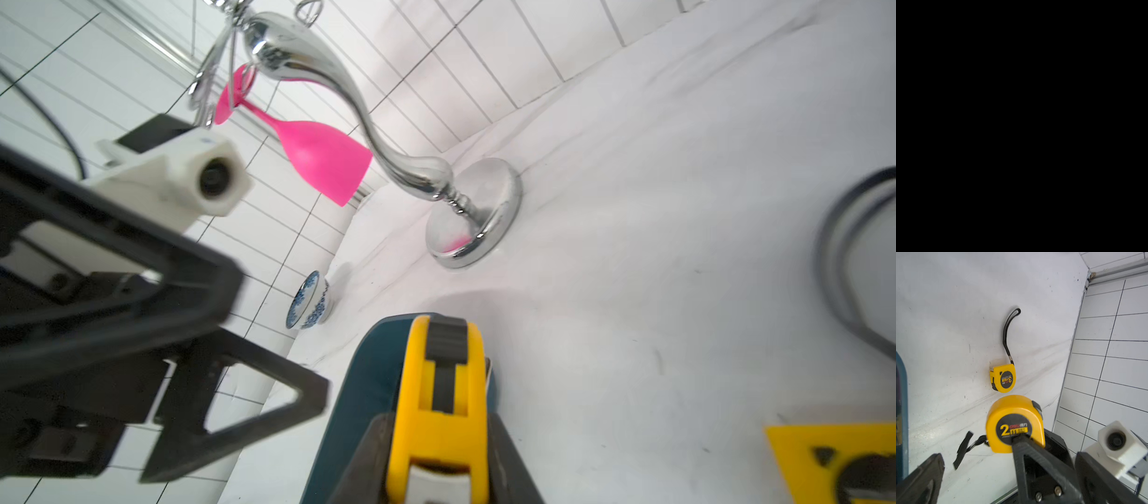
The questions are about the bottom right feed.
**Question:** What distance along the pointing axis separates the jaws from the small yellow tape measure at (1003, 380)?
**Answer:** 195 millimetres

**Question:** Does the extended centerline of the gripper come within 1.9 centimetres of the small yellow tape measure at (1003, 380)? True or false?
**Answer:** false

